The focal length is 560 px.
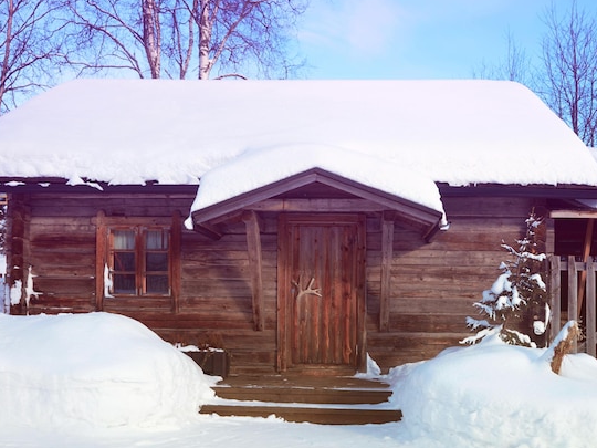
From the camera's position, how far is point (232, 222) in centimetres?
820

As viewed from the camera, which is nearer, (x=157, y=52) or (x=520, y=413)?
(x=520, y=413)

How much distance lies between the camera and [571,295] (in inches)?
295

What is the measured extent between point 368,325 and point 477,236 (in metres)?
2.02

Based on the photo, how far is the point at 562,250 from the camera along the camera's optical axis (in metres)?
9.76

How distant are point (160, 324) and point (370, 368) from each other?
3126 mm

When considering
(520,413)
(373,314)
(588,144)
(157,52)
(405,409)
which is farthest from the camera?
(588,144)

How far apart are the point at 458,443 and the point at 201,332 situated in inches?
162

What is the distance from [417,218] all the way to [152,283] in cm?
409

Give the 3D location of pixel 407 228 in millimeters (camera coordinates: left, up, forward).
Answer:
(-1573, -64, 8174)

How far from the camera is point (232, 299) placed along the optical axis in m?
8.26

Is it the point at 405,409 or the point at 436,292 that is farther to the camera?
the point at 436,292

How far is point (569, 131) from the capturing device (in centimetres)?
872

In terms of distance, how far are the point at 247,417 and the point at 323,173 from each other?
3.02m

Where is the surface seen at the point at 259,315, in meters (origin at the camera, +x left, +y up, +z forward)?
(0.56, -1.31, 8.05)

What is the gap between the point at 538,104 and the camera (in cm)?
981

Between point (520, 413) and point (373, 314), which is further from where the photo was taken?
point (373, 314)

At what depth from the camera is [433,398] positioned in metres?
5.89

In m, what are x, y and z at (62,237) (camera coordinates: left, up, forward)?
(3.57, -0.20, 8.46)

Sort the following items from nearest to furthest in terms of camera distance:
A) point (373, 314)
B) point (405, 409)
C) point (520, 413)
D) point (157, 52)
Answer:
point (520, 413) → point (405, 409) → point (373, 314) → point (157, 52)

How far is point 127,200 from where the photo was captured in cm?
841

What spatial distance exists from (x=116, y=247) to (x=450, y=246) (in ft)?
16.3

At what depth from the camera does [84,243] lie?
8434 mm
